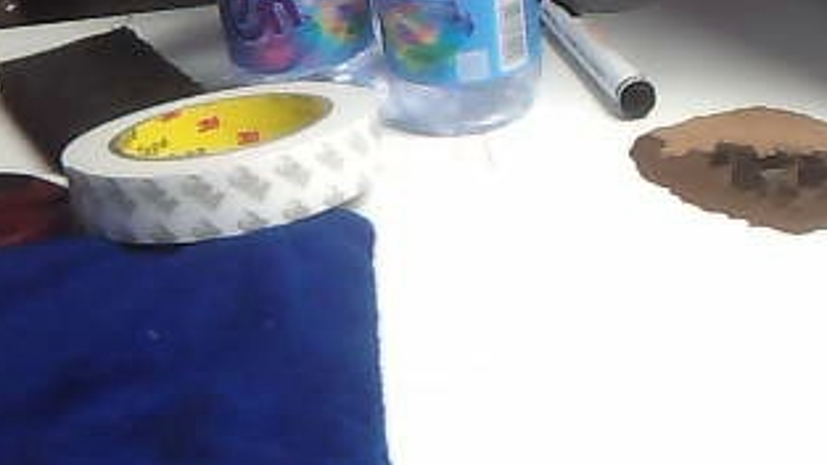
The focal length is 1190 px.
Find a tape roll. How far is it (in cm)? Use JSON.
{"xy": [239, 159], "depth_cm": 40.7}
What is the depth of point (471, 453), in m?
0.34
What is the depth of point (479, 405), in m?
0.36
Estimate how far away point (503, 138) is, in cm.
49.1
